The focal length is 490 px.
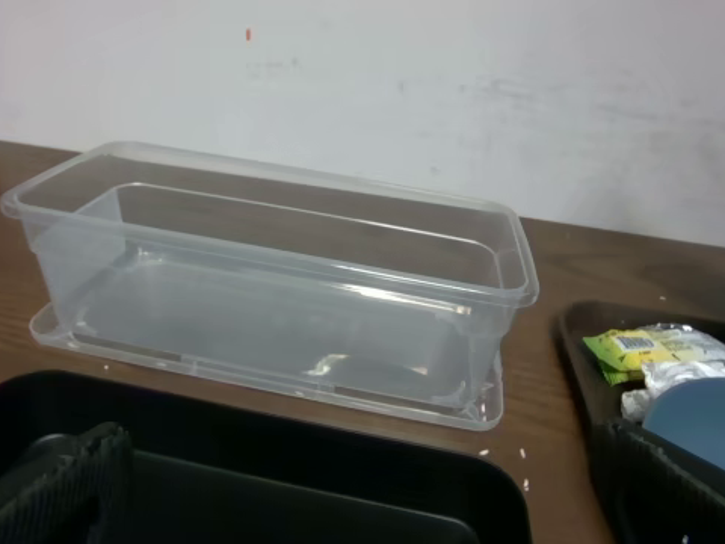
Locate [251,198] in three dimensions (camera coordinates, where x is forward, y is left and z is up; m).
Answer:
(0.392, 0.089, 0.059)

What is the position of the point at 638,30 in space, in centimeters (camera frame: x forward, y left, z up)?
(50.1, -28.3, 24.7)

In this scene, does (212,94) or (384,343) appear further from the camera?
(212,94)

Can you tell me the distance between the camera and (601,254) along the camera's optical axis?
1.803 feet

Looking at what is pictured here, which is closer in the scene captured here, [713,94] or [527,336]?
[527,336]

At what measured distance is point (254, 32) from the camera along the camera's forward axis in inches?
21.00

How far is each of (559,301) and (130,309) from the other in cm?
36.2

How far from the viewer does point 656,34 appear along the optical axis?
0.501 meters

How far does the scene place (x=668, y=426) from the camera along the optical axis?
0.984ft

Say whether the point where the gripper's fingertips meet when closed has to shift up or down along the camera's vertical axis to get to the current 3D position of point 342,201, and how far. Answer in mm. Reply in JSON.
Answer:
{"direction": "up", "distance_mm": 89}

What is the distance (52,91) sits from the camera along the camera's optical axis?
23.34 inches

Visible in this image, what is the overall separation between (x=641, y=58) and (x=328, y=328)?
0.457 meters

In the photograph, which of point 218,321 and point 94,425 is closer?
point 94,425

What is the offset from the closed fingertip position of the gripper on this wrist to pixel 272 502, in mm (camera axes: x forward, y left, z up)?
(159, 45, -86)

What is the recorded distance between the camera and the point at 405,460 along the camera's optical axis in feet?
0.813

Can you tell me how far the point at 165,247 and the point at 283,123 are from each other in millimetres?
345

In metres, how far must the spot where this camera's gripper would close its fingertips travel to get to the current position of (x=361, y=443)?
0.162

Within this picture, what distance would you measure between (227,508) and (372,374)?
0.117 m

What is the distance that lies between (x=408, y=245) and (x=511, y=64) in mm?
271

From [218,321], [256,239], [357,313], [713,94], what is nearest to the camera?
[357,313]

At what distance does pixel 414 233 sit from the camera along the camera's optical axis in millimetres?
387

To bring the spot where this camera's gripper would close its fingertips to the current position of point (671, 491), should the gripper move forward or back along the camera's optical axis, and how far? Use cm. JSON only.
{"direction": "back", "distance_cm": 2.5}

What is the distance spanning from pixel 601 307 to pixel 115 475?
17.13 inches

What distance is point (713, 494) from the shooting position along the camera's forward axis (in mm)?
64

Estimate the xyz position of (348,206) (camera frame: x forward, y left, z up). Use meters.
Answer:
(0.386, 0.011, 0.051)

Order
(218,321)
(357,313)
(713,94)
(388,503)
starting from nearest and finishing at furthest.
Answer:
(388,503), (357,313), (218,321), (713,94)

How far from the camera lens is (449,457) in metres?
0.243
